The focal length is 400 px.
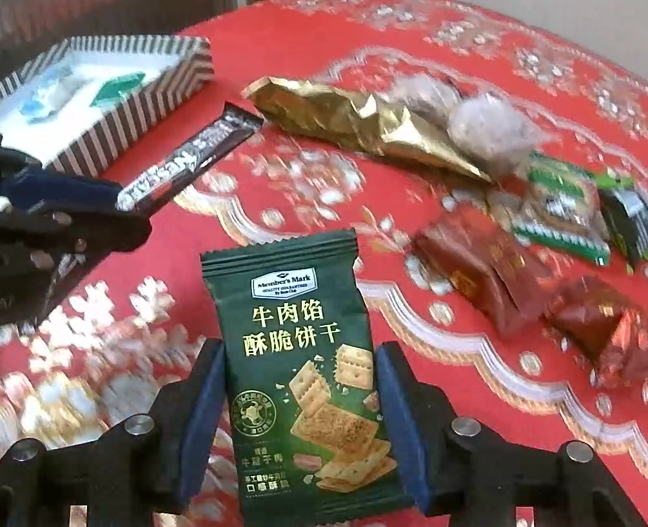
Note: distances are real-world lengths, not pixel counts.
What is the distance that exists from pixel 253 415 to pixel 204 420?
0.026 metres

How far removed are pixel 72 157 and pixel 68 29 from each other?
0.432 m

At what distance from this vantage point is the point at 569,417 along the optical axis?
0.487 feet

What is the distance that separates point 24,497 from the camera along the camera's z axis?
4.7 centimetres

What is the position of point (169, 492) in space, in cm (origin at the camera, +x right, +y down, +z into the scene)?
(-2.8, 4.3, 6.2)

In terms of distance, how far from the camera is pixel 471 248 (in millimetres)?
180

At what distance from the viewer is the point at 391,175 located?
0.239 meters

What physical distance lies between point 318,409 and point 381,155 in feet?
0.593

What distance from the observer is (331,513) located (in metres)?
0.102

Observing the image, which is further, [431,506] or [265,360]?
[265,360]

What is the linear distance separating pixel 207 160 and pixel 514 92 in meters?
0.304

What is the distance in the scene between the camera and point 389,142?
23.2cm

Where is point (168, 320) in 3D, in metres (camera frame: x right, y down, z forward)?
(-0.072, 0.027, 0.175)

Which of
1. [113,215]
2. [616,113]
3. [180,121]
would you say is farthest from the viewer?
[616,113]

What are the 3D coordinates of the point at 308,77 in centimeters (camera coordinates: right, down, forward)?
(-1.2, -15.9, 31.6)

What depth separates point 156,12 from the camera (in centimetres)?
55.0

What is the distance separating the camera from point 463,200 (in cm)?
22.8

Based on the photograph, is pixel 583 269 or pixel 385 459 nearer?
pixel 385 459

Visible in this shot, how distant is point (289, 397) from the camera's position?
0.112m

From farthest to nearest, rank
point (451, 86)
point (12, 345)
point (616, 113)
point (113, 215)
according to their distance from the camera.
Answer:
point (616, 113) → point (451, 86) → point (12, 345) → point (113, 215)

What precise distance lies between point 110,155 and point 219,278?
18.1 centimetres

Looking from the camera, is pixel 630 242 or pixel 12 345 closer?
pixel 12 345

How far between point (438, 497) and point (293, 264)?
85mm
